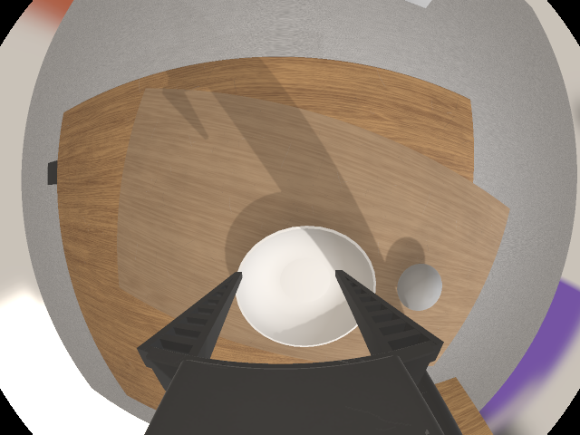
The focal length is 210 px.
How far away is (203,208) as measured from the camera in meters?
0.270

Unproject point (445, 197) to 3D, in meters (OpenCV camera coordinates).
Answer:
(0.232, -0.030, 0.252)

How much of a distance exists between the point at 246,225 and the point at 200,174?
0.093 metres

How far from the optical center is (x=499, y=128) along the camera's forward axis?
3.228 ft

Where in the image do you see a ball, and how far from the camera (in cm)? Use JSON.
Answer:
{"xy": [420, 286], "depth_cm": 21.6}

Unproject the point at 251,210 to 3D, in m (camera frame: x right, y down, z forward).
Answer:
(-0.050, -0.009, 0.267)

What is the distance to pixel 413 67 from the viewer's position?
97.6 centimetres

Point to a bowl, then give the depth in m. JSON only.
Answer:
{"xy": [302, 285], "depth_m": 0.278}

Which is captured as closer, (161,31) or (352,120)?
(352,120)

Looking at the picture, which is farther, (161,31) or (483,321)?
(483,321)

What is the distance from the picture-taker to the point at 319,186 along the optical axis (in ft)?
0.849

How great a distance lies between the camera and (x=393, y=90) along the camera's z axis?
23.1 cm

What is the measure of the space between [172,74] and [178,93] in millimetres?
44

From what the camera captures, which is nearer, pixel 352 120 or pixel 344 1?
pixel 352 120

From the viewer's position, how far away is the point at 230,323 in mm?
300

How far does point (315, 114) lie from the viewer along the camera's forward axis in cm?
24.3

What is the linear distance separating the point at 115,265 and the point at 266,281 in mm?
305

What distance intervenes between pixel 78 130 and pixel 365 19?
168.4 centimetres

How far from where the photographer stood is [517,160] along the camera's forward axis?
101.2 centimetres
